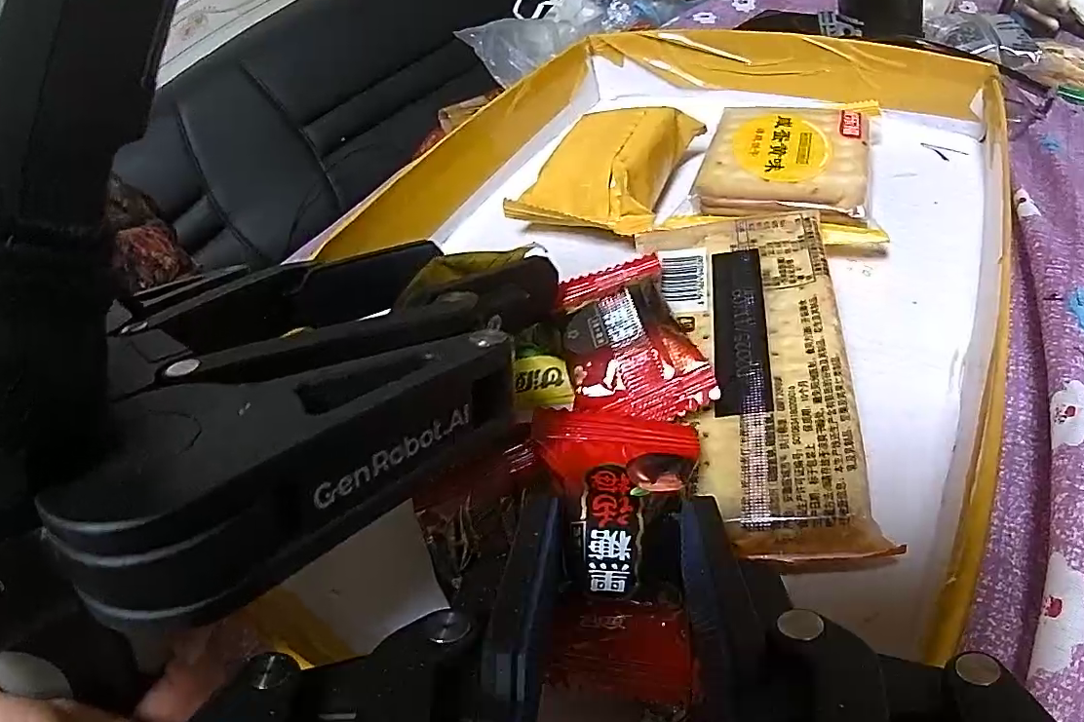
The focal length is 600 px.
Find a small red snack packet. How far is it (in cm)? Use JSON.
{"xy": [635, 361], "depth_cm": 14.7}
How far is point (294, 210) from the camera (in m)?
0.924
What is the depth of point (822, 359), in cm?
14.8
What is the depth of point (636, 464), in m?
0.129
